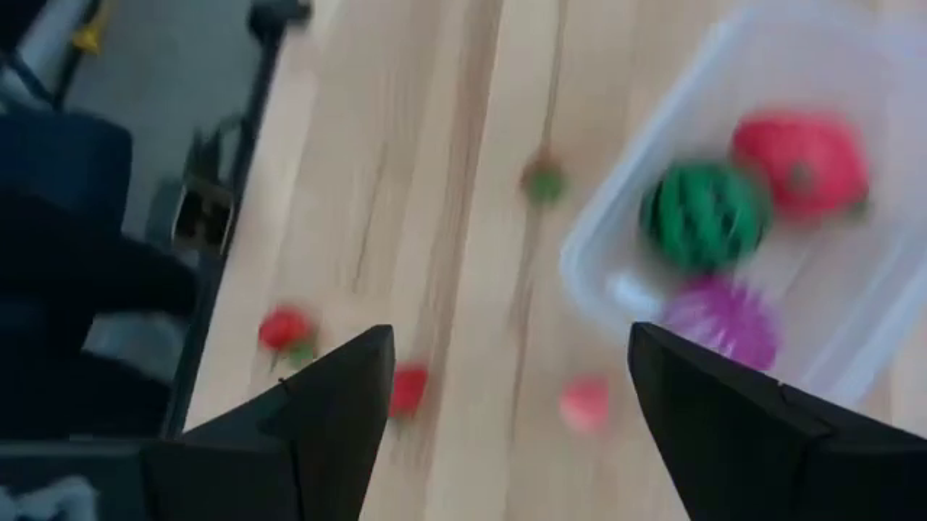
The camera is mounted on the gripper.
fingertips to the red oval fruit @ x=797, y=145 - 8.1 inches
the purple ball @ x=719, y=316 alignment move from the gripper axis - right by 4.4 inches, down by 1.8 inches
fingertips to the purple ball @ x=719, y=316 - 6.3 inches
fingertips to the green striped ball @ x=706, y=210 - 6.2 inches
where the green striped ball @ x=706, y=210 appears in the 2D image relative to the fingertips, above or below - above
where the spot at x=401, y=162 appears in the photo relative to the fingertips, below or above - above
